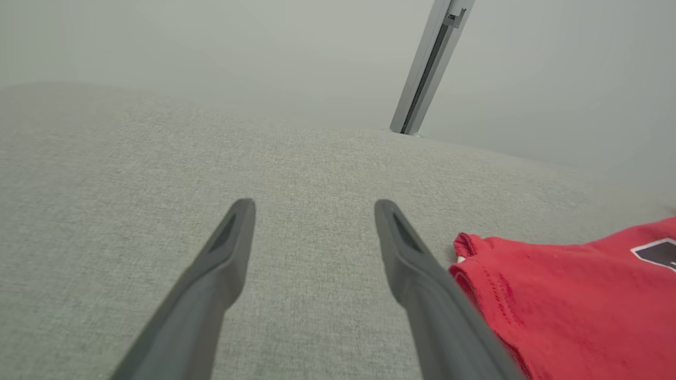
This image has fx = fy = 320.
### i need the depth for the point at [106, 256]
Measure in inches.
6.9 in

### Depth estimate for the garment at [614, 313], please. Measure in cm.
20.3 cm

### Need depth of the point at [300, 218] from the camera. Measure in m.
0.234 m

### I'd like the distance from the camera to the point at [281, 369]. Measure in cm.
15.0 cm

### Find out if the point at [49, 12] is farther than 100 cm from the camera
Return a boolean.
false

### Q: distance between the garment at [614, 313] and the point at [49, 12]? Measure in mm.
899 mm

